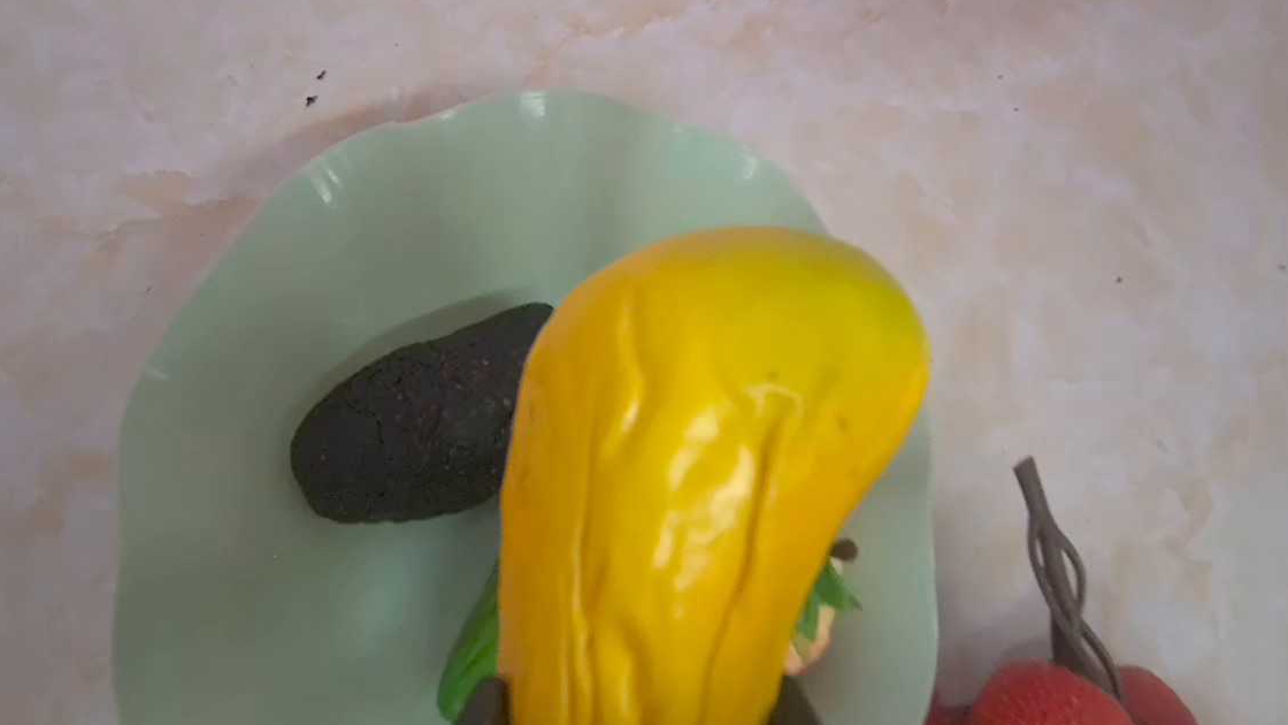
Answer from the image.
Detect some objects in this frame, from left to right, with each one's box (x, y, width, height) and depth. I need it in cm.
dark avocado: [290, 303, 262, 221], 22.8 cm
green vegetable: [436, 560, 424, 163], 21.4 cm

